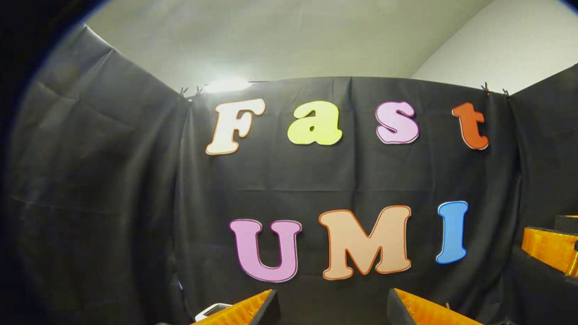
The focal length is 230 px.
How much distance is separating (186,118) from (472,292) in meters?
1.72

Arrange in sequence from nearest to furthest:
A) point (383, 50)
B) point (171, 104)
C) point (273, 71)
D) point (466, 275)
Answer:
1. point (466, 275)
2. point (171, 104)
3. point (383, 50)
4. point (273, 71)

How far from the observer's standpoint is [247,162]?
90.1cm

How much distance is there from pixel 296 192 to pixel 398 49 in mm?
1960

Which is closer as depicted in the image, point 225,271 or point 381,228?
point 381,228

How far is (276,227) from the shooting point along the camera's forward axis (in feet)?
2.55

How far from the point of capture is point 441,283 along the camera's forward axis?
1.976ft

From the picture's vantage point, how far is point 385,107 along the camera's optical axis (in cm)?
84.0

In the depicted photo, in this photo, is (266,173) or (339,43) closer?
(266,173)

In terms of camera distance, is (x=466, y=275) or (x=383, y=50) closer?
(x=466, y=275)

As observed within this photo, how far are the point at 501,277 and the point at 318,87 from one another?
137.7cm

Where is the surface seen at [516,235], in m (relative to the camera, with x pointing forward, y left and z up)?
(0.539, -1.022, -0.341)

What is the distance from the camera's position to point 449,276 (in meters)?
0.60

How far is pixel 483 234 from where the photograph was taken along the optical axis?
1.969ft

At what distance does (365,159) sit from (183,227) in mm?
835

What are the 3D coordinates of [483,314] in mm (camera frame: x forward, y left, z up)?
(480, -910, -822)

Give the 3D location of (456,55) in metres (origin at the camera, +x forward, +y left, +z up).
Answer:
(1.114, -1.166, 1.001)

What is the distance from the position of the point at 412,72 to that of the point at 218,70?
216.4 cm

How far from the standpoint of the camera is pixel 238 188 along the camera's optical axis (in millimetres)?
876

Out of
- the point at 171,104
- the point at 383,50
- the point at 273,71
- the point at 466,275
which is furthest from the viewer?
the point at 273,71

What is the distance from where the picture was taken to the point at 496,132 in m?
0.69

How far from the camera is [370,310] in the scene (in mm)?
629

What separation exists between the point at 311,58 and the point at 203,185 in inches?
73.08
